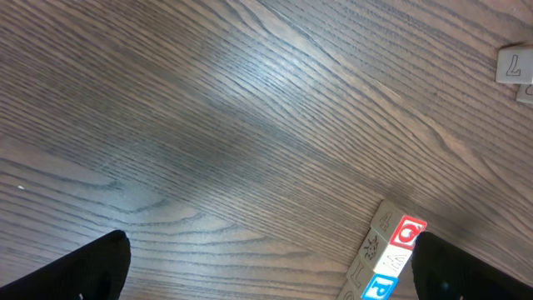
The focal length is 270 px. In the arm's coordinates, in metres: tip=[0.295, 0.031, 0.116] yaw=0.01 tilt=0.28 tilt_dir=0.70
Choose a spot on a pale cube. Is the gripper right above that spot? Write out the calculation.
Pale cube: at (515, 64)
Spot straight below the gripper: (231, 149)
Offset right in the picture ≈ 0.241 m
Offset up in the picture ≈ 0.070 m
Picture right, in the arm's axes = (cos(yaw), sin(yaw)) = (cos(0.01), sin(0.01)) = (1.000, 0.010)
Picture up, in the arm's axes = (-sin(yaw), cos(yaw)) = (-0.010, 1.000)
Move = offset right · picture right + offset up · picture up = 0.241 · (1.000, 0.010) + 0.070 · (-0.010, 1.000) = (0.240, 0.072) m
Target = tip + move = (0.295, 0.031) + (0.240, 0.072) = (0.535, 0.103) m
Length of the move = √(0.240² + 0.072²) = 0.251 m
Lined up (within 0.02 m)? 0.251 ≥ 0.02, so no
